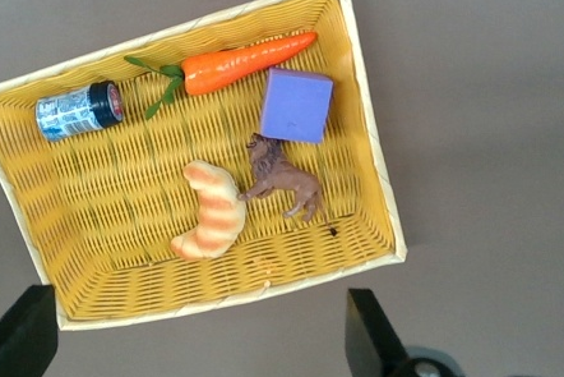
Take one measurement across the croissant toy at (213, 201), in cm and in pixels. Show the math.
Real size ≈ 10.4 cm
Endpoints: (203, 259), (220, 167)
Size in the image = √((220 − 203)² + (259 − 167)²) = 94 px
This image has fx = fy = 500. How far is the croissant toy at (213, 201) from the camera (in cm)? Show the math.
Distance = focal length × real size ÷ size in the image = 500 × 10.4 ÷ 94 = 55.3 cm
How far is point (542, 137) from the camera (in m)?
0.53
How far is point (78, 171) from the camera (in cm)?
56.6
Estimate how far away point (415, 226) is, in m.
0.56
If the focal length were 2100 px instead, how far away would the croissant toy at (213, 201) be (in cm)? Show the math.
Distance = focal length × real size ÷ size in the image = 2100 × 10.4 ÷ 94 = 232.3 cm
